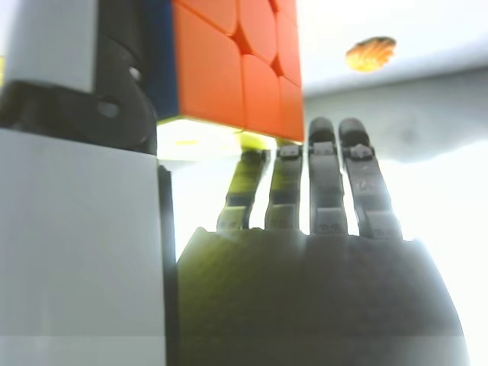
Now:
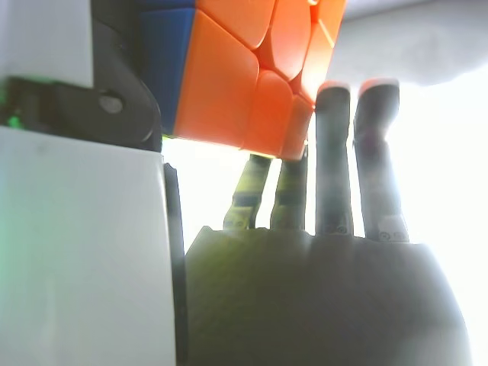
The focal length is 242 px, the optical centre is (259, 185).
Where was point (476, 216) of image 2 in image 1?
[468, 287]
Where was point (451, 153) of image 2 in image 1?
[441, 225]
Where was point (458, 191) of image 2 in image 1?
[450, 261]
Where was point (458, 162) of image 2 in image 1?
[449, 234]
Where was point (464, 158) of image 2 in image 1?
[455, 231]
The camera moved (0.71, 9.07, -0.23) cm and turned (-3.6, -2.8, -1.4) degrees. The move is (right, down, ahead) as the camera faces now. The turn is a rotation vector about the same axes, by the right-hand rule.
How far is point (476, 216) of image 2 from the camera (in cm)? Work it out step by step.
Match in image 1: (468, 287)
Lens distortion: too large to triangulate
Depth by eye ≈ 33.2 cm
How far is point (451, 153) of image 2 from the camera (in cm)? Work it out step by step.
Match in image 1: (441, 225)
Lens distortion: too large to triangulate
Depth by eye ≈ 33.7 cm
